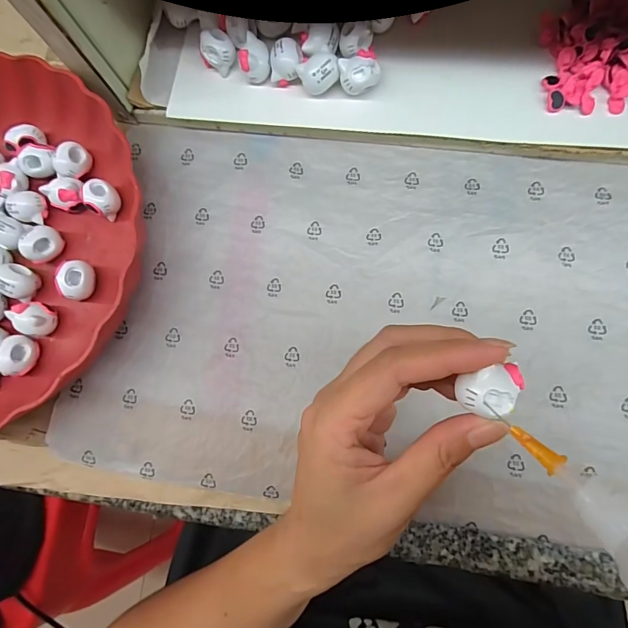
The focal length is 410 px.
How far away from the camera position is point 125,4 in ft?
0.84

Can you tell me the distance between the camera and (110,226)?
0.940ft

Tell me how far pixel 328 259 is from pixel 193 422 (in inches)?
5.16

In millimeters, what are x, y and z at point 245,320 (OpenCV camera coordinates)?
(-44, 4, 259)

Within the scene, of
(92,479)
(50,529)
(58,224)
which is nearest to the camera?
(92,479)

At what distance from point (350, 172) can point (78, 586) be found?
2.179 feet

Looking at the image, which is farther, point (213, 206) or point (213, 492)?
point (213, 206)

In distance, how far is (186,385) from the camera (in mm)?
252

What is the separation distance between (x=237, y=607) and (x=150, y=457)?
100mm

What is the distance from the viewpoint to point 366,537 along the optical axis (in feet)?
0.51

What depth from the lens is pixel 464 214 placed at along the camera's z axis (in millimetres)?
257

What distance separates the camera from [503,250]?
9.77 inches

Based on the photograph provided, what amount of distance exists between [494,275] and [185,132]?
23.2cm

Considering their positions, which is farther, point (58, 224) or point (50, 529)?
point (50, 529)

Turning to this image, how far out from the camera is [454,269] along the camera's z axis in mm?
251

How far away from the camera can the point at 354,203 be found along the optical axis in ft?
0.88

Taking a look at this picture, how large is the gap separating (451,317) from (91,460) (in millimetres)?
241

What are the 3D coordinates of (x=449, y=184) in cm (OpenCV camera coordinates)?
(8.8, -8.4, 26.4)

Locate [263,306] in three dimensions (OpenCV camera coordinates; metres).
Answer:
(-0.032, -0.005, 0.260)

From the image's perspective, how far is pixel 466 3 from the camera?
26.6 cm

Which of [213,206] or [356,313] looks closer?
[356,313]

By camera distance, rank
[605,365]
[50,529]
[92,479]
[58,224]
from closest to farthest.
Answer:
1. [605,365]
2. [92,479]
3. [58,224]
4. [50,529]

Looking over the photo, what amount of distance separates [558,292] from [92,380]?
11.57 inches
